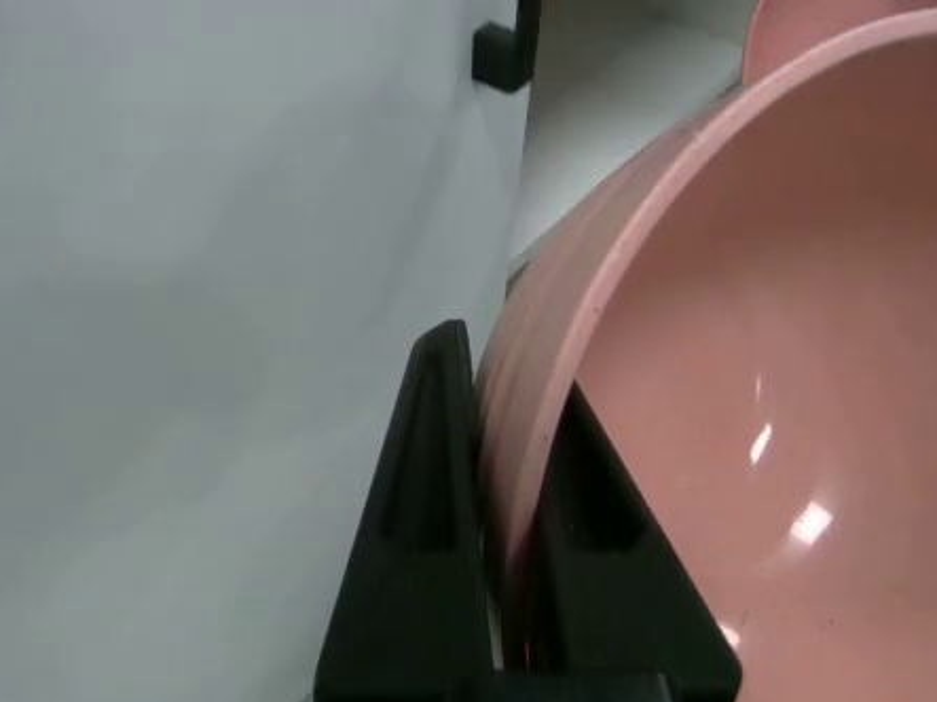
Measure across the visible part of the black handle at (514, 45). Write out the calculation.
Real span ≈ 2.3 cm
Endpoints: (475, 40), (536, 48)
Apparent span = √((536 − 475)² + (48 − 40)²) = 62 px
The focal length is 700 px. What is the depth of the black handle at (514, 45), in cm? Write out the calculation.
Depth = focal length × real span ÷ apparent span = 700 × 2.3 ÷ 62 = 26.0 cm
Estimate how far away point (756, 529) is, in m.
0.164
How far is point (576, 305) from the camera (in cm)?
8.9
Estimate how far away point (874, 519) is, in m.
0.164
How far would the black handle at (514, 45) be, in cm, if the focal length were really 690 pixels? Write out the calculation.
Depth = focal length × real span ÷ apparent span = 690 × 2.3 ÷ 62 = 25.6 cm
